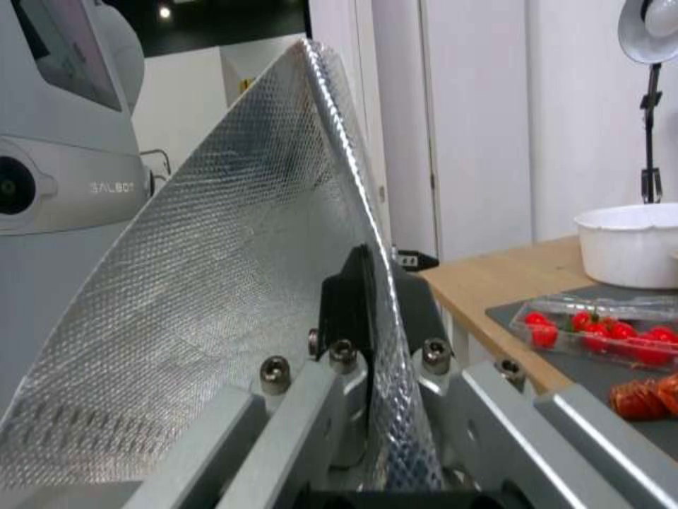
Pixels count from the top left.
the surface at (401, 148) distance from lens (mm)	1234
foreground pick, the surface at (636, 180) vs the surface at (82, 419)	surface at (82, 419)
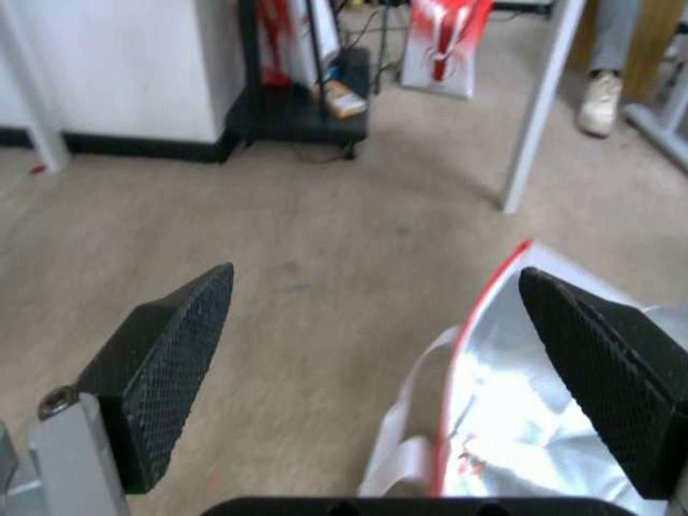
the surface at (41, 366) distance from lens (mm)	550
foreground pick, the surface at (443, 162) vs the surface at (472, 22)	surface at (443, 162)
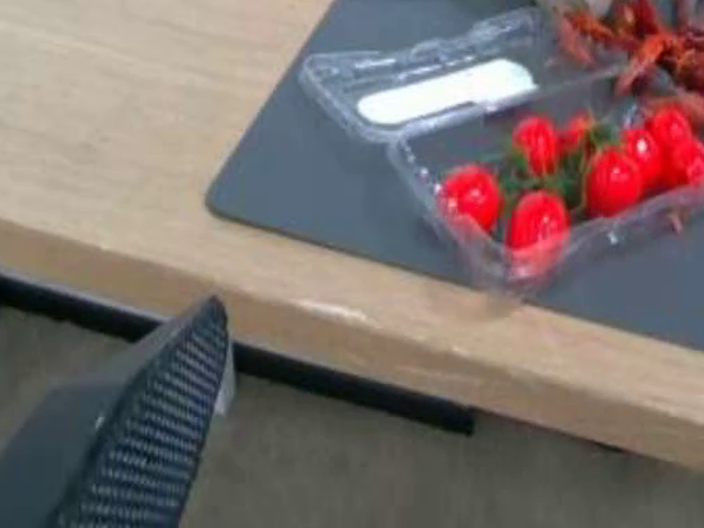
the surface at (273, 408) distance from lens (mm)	1187
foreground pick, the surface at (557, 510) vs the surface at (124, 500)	surface at (124, 500)
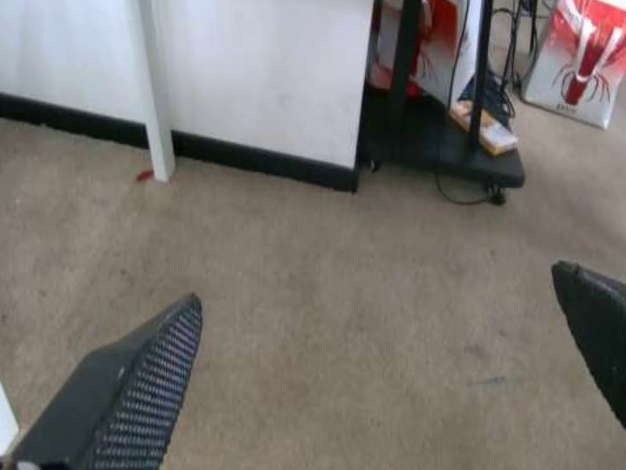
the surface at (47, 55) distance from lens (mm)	953
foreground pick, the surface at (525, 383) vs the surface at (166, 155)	surface at (525, 383)
